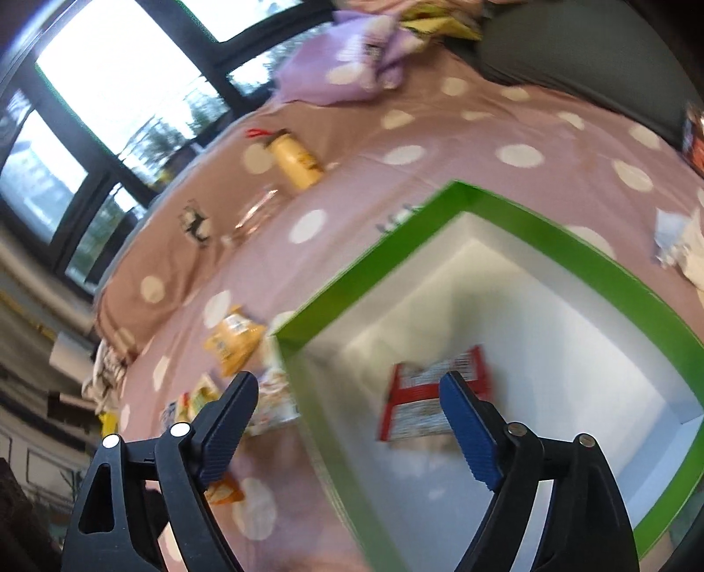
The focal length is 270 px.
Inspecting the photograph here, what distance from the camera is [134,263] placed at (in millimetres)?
505

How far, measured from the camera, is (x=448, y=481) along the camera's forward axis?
14.7cm

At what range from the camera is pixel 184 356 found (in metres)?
0.408

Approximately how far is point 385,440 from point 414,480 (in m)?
0.039

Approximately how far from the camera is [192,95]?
31.95 inches

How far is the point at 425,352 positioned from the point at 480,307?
0.060 metres

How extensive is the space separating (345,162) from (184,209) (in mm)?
367

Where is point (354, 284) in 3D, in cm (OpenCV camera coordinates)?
(0.4, -1.2, 21.5)

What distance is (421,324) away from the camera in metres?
0.227

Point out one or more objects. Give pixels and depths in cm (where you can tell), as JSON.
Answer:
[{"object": "clear glass", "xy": [255, 211]}, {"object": "green box", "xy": [374, 273], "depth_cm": 21.7}]

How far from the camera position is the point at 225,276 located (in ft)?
1.548

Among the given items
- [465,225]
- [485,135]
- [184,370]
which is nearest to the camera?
[465,225]

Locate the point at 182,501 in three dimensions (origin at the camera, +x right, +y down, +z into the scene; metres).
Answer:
(-0.037, 0.044, 0.038)

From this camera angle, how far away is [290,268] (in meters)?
0.373

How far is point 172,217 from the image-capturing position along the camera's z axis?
19.63 inches

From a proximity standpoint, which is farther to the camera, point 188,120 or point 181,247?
point 188,120

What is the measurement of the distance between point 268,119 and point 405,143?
298 mm

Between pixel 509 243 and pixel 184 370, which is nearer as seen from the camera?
pixel 509 243
